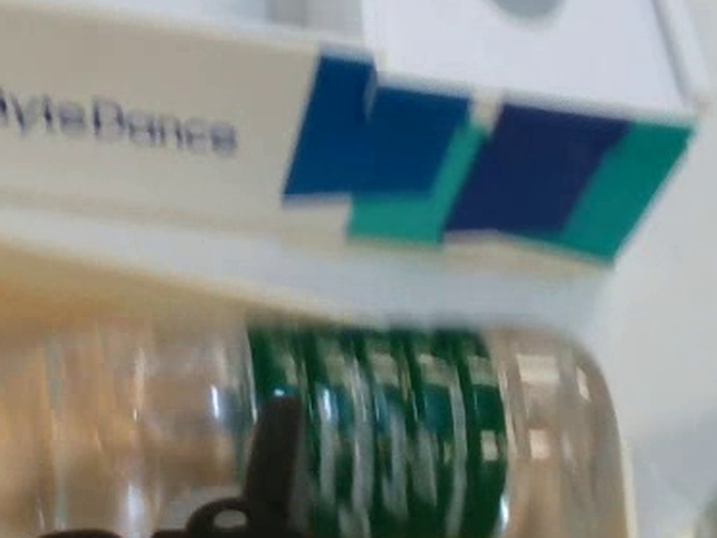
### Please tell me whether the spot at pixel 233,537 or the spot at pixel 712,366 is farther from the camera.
the spot at pixel 712,366

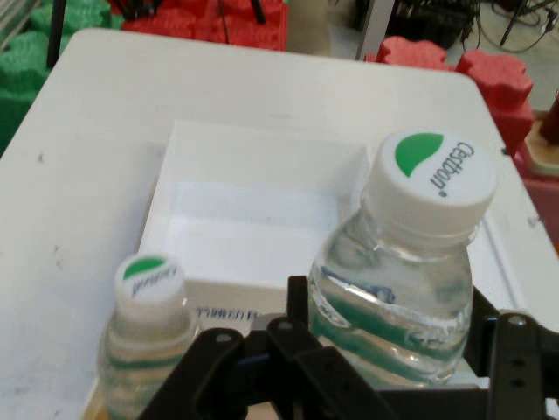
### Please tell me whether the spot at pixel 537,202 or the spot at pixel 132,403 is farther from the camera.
the spot at pixel 537,202

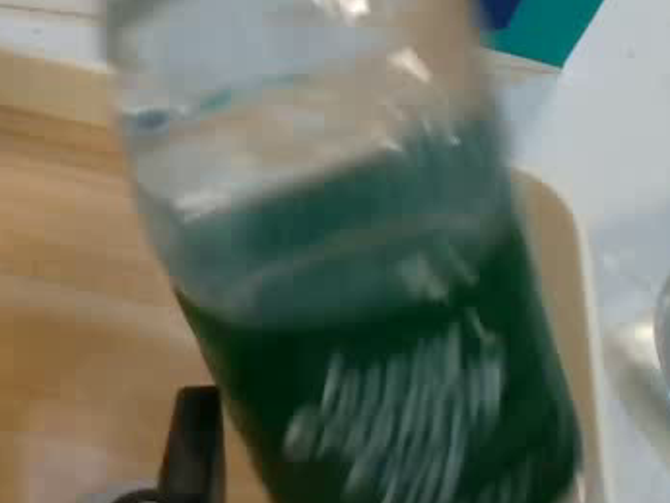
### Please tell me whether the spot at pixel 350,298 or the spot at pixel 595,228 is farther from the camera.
the spot at pixel 595,228

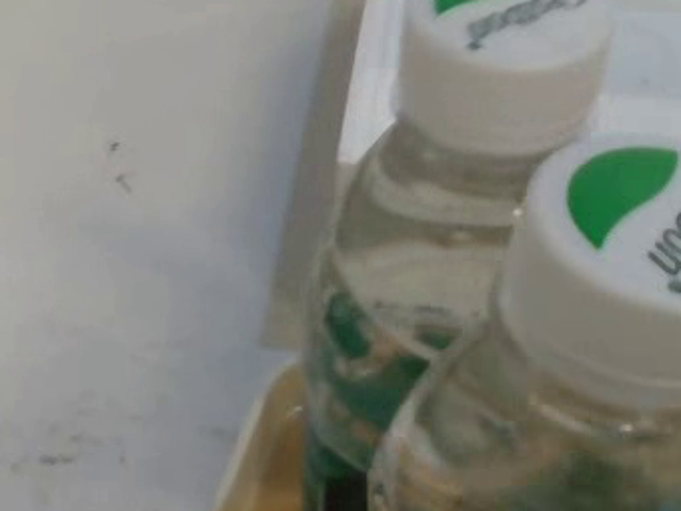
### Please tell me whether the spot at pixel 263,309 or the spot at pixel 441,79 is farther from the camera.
the spot at pixel 263,309

